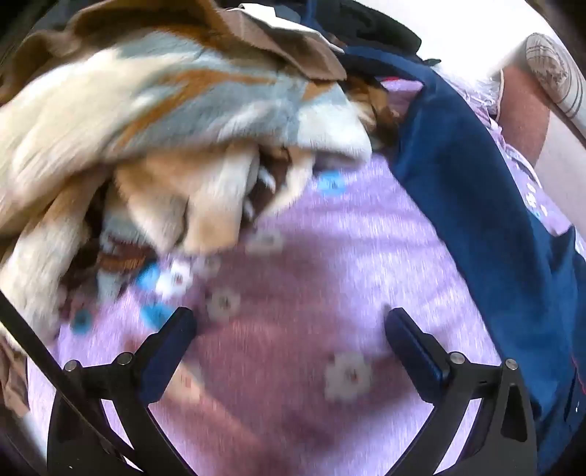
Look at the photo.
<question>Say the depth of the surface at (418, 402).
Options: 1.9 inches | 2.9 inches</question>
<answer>2.9 inches</answer>
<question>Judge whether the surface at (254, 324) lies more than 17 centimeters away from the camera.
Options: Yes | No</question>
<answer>No</answer>
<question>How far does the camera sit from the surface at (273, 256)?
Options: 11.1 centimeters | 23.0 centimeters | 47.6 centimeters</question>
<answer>11.1 centimeters</answer>
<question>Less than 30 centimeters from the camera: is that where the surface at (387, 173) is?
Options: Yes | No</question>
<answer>Yes</answer>
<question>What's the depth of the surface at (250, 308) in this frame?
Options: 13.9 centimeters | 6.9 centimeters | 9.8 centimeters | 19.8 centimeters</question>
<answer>9.8 centimeters</answer>
